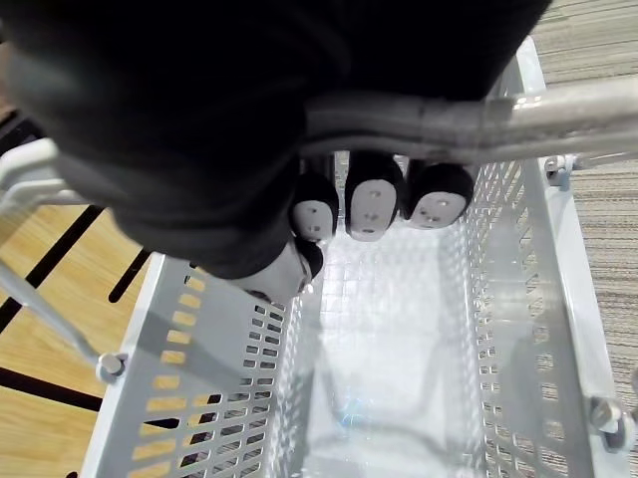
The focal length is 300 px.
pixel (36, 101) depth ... 4.1 cm
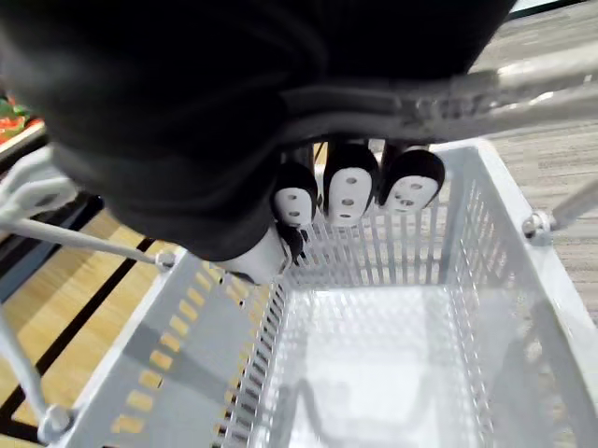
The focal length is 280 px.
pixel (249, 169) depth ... 6.0 cm
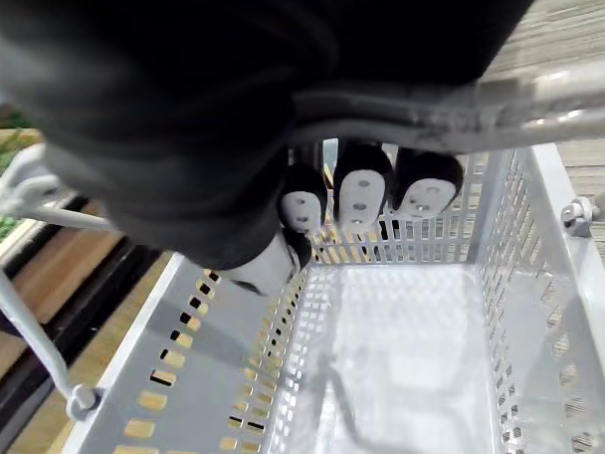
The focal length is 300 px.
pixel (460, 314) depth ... 31.5 cm
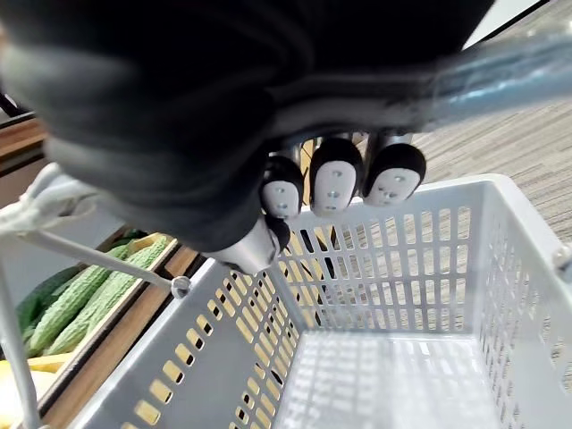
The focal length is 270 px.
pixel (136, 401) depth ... 17.2 cm
